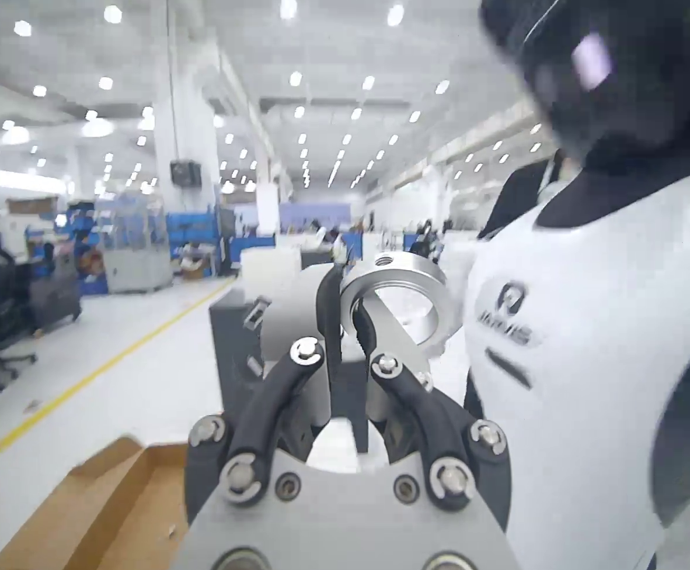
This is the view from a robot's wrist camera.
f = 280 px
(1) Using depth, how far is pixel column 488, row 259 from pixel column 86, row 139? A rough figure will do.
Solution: 30 feet
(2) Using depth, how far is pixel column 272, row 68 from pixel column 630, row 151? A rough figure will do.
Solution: 23 feet
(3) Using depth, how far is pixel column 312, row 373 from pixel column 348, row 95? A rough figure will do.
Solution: 25 feet
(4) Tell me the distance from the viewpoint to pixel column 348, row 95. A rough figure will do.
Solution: 21 feet
